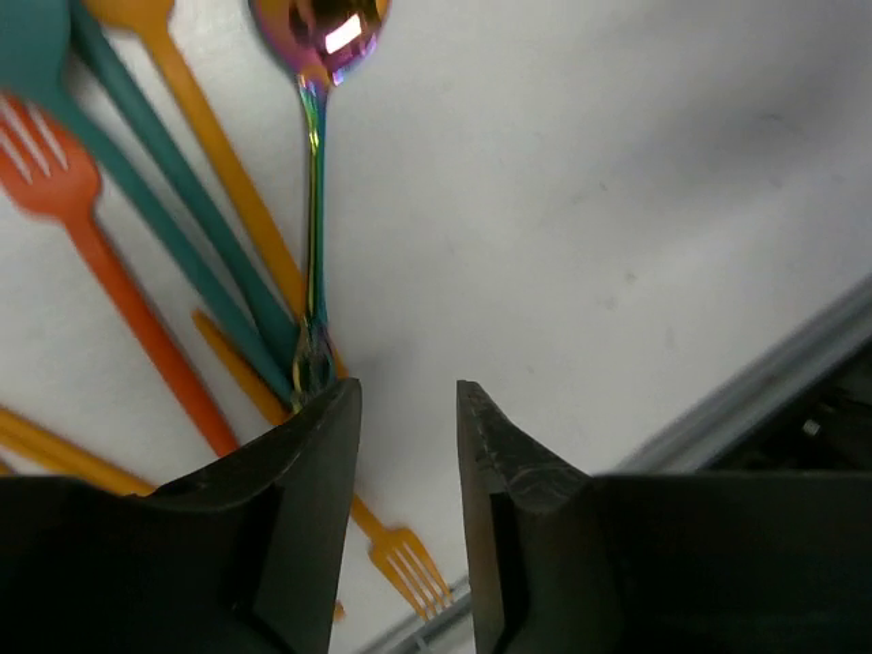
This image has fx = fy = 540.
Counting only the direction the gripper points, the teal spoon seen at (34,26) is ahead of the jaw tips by 4 cm.
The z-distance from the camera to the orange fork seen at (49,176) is 14 cm.
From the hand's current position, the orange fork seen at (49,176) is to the left.
